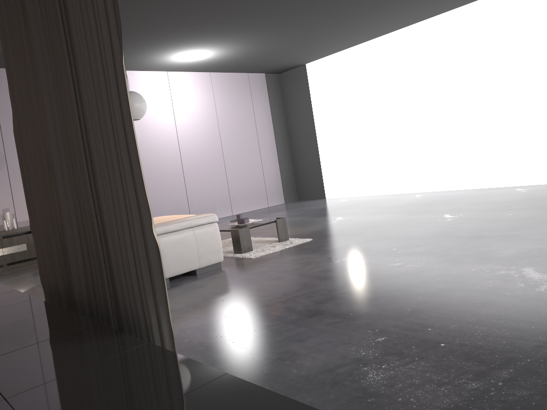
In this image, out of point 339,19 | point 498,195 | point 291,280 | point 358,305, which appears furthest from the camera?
point 339,19

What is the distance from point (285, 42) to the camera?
8319 millimetres

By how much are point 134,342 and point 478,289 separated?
1.98 m

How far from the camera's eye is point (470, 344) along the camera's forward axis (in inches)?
81.2

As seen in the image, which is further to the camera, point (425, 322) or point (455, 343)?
point (425, 322)

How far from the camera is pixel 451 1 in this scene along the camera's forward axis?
289 inches

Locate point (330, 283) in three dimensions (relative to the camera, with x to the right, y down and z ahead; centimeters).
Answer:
(41, 73, 341)

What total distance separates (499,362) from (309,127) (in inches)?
353

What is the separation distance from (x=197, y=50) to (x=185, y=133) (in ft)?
6.12

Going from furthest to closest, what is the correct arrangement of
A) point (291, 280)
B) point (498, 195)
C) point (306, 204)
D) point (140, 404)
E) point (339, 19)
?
point (306, 204) > point (339, 19) > point (498, 195) > point (291, 280) > point (140, 404)

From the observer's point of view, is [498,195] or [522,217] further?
[498,195]

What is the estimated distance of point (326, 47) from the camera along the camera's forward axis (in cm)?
916

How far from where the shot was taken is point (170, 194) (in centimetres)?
894

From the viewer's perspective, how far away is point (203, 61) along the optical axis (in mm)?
8764

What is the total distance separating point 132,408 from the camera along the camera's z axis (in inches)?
51.1

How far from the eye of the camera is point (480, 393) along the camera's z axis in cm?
166

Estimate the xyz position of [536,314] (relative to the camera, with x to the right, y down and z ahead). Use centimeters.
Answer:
(126, 64, 227)

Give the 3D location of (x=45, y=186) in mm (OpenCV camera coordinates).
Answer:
(-1457, 32, 3026)

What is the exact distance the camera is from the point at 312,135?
34.7 ft

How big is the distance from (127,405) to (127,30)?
234 inches

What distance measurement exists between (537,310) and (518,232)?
200 cm

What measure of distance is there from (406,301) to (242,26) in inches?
210

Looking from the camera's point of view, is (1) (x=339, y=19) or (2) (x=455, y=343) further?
(1) (x=339, y=19)
